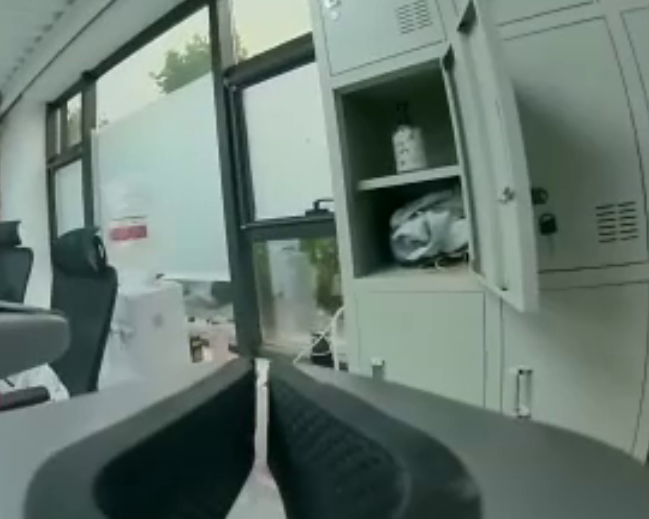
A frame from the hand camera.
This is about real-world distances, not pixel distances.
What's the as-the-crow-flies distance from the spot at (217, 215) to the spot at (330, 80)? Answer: about 56.7 inches
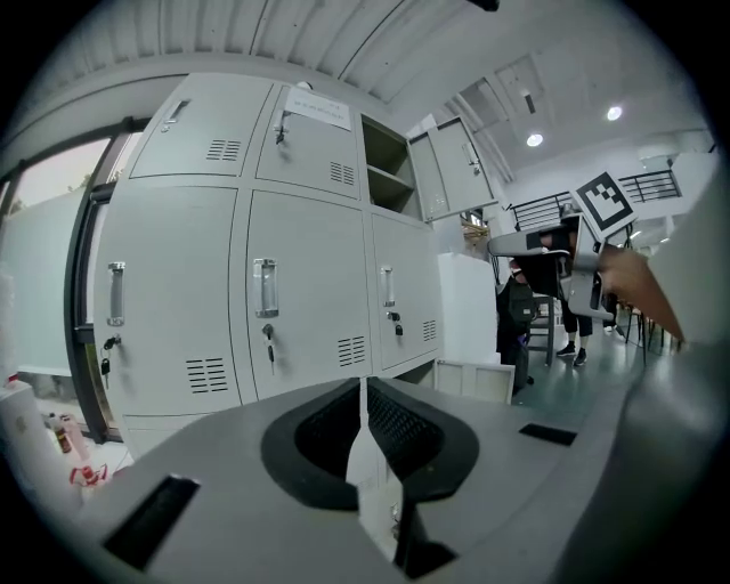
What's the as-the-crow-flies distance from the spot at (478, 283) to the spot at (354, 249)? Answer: about 23.9 inches
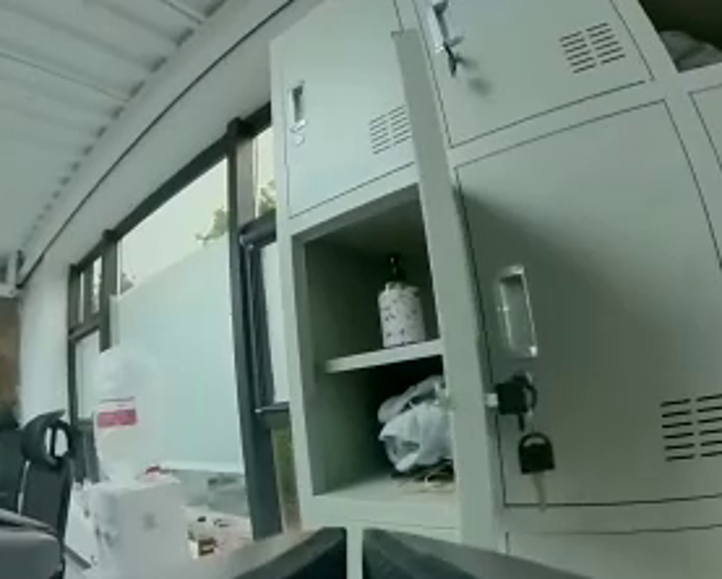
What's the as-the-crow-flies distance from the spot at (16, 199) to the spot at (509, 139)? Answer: about 152.5 inches
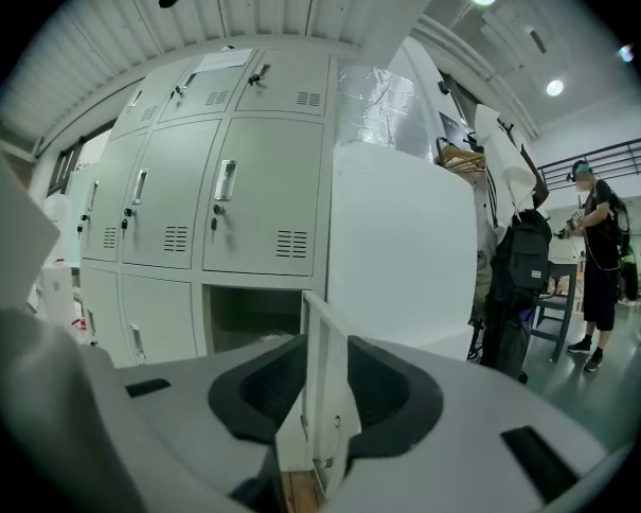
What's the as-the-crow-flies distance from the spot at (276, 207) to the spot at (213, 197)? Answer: about 6.2 inches
